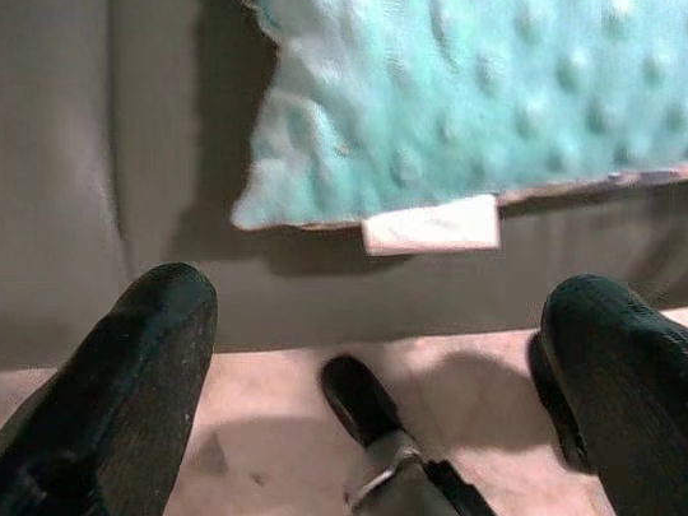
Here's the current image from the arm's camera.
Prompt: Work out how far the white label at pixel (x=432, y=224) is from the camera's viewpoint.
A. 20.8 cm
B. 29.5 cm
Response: A

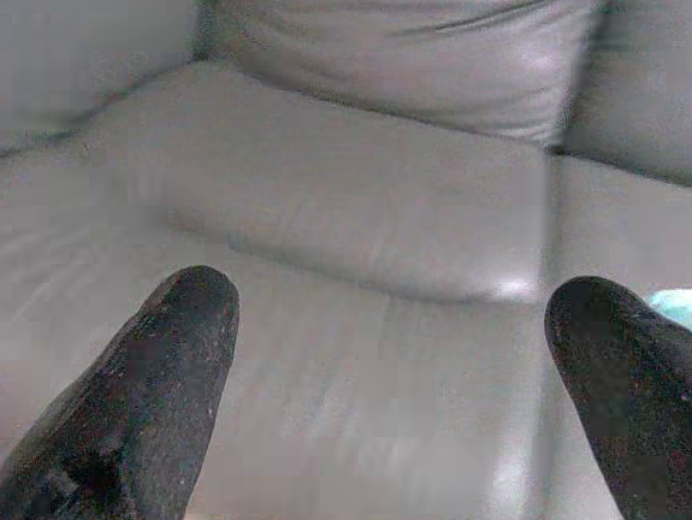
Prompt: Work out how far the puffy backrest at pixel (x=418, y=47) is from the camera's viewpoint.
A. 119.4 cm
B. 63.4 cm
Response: B

